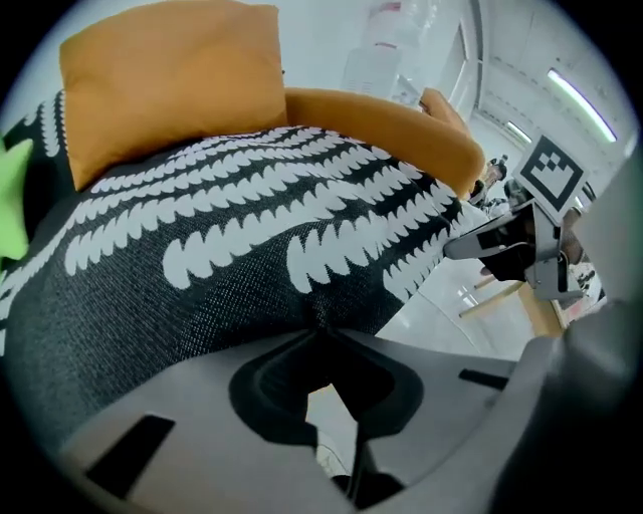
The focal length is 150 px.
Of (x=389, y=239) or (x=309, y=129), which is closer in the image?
(x=389, y=239)

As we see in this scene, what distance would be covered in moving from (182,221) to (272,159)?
0.146 meters

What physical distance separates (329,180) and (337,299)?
15.0cm

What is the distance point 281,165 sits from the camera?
0.609ft

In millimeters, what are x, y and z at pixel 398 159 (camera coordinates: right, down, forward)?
(145, -179, 238)

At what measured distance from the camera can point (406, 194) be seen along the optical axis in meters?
0.200

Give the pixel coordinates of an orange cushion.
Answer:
(170,81)

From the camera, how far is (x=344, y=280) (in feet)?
0.420

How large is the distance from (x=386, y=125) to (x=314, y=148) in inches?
5.79

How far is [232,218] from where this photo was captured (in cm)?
13.0

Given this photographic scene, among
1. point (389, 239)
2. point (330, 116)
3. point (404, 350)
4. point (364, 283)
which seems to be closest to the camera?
point (404, 350)

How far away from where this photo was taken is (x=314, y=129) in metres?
0.309

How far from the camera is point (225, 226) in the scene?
0.405 ft

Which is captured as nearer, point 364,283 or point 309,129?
point 364,283

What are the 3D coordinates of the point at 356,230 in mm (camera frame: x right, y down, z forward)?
(36, -25, 148)

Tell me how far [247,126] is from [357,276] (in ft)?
1.310

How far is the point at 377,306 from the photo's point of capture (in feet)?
0.427

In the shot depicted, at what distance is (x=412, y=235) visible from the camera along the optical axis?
17.7 cm

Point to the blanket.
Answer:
[252,240]
